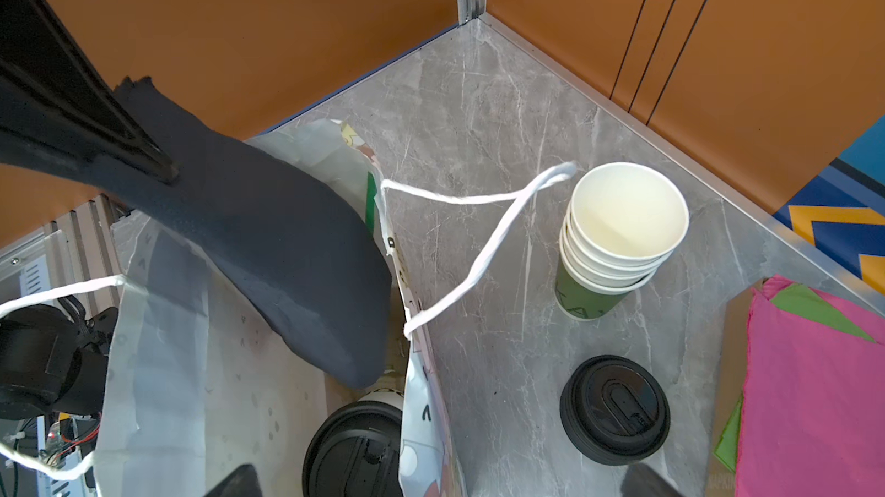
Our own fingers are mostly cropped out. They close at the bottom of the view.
1. For the fingers to point straight at the dark grey cloth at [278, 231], how much horizontal and vertical travel is needed in mm?
Slide 71mm to the left and 27mm up.
2. What depth would a depth sensor at the camera report for the dark grey cloth in mm?
Approximately 167mm.
